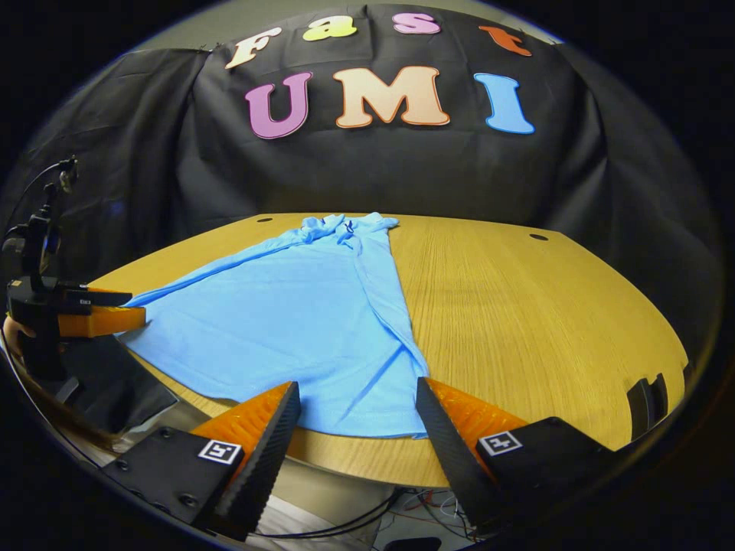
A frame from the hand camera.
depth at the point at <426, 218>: 28.0 inches
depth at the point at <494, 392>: 5.6 inches
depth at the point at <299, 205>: 32.6 inches
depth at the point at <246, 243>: 19.0 inches
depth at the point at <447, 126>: 23.5 inches
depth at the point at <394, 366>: 6.8 inches
